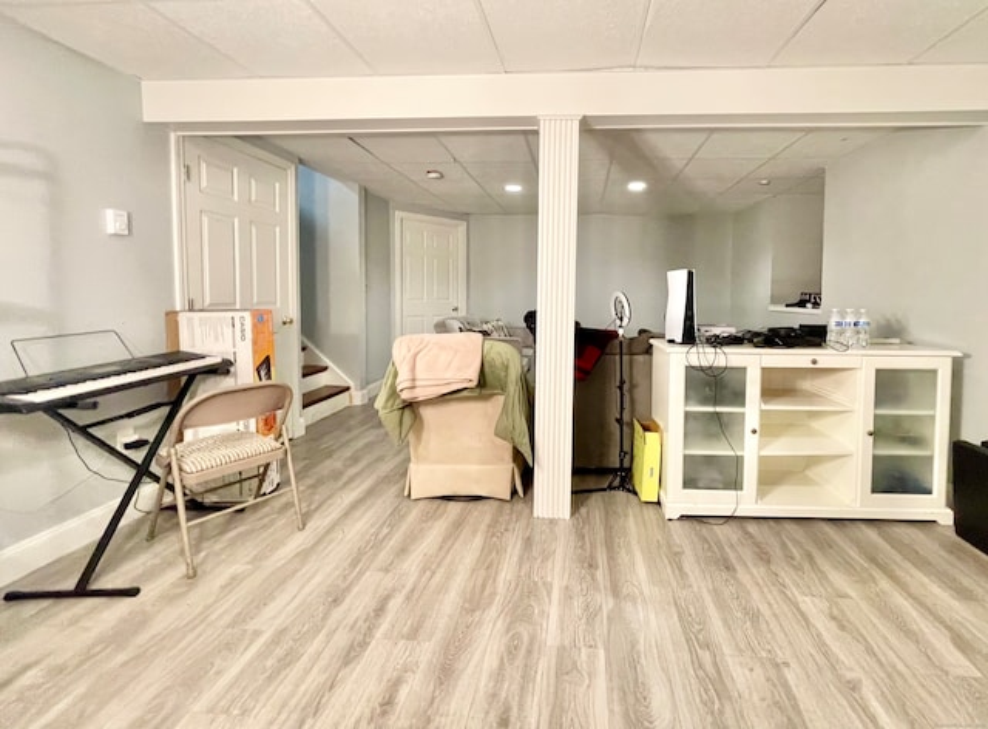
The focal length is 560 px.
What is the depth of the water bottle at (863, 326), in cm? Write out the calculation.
Edges: (862, 308), (862, 348)
True size ≈ 19.6 cm
Apparent size = 348 - 308 = 40 px
Depth = focal length * true size / apparent size = 560 * 19.6 / 40 = 274.4 cm
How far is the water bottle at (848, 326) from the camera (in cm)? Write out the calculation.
Edges: (848, 308), (847, 349)
True size ≈ 20.2 cm
Apparent size = sqrt((848 - 847)^2 + (349 - 308)^2) = 41 px
Depth = focal length * true size / apparent size = 560 * 20.2 / 41 = 275.9 cm
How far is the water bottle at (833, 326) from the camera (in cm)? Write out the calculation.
Edges: (835, 308), (832, 347)
True size ≈ 19.9 cm
Apparent size = sqrt((835 - 832)^2 + (347 - 308)^2) = 39 px
Depth = focal length * true size / apparent size = 560 * 19.9 / 39 = 285.7 cm
